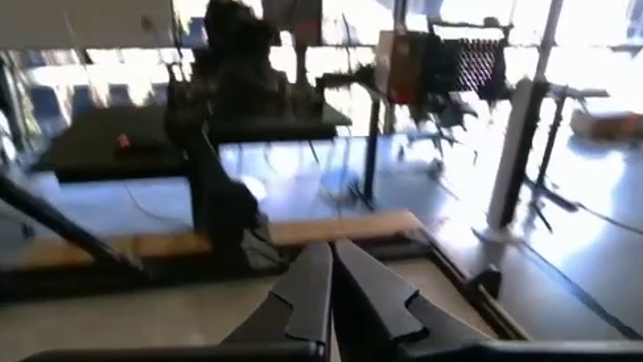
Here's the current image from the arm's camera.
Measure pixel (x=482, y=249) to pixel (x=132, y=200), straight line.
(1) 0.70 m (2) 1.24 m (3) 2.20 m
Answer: 3
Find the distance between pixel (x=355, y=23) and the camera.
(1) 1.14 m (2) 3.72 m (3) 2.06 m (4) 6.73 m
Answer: 2
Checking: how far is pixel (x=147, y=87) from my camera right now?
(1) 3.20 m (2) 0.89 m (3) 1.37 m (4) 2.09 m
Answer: 1
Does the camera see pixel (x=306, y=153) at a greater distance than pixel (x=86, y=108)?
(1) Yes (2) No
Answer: 1
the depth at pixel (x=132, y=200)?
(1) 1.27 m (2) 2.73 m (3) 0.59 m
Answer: 2
